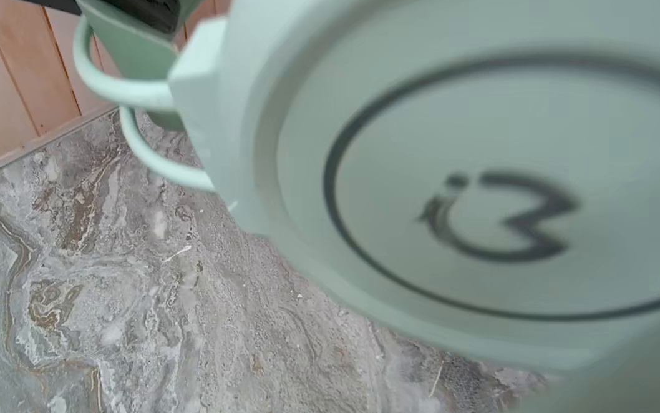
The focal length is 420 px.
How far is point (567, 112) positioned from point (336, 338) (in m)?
0.288

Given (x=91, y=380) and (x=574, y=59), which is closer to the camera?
(x=574, y=59)

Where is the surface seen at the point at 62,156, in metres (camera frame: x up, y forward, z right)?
(0.057, 0.421, -0.298)

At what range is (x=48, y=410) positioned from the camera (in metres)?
0.248

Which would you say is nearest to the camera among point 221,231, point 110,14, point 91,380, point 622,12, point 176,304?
point 622,12

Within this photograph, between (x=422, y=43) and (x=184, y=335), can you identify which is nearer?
(x=422, y=43)

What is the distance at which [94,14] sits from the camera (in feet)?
0.475

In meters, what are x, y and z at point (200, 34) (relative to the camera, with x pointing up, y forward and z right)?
(0.031, 0.082, -0.025)

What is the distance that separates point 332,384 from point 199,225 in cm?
18.0

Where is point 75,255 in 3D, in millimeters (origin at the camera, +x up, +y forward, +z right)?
(-39, 338, -231)

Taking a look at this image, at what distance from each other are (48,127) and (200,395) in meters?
0.444

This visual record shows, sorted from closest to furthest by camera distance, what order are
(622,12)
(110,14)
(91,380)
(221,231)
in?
1. (622,12)
2. (110,14)
3. (91,380)
4. (221,231)

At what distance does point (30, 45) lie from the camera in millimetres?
454

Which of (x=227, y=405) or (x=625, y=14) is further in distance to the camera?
(x=227, y=405)

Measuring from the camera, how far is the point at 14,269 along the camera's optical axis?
31.9 cm

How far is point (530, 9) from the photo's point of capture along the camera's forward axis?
51mm

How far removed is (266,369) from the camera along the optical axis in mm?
298

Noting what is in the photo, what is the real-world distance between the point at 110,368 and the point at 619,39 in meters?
0.320

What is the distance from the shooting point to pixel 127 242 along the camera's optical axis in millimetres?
356

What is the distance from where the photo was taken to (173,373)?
283 mm

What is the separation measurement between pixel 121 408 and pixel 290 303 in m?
0.151

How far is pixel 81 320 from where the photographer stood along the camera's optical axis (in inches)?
11.71
